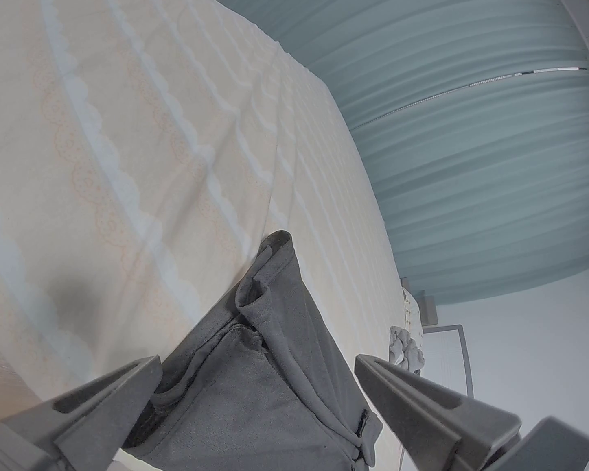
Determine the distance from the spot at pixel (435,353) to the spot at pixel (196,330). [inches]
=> I get 77.1 inches.
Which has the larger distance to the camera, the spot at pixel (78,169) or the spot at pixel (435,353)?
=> The spot at pixel (435,353) is the farther one.
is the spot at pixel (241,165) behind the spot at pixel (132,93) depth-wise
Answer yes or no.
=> Yes
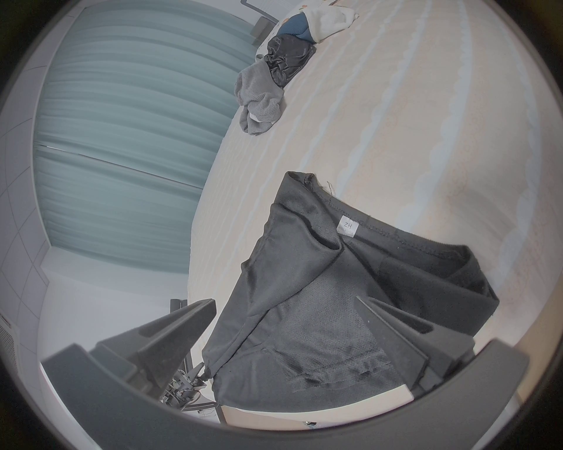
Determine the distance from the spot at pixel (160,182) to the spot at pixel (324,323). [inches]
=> I get 71.4 inches.
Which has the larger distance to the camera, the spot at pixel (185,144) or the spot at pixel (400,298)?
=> The spot at pixel (185,144) is the farther one.
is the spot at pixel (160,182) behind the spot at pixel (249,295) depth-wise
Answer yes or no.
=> Yes
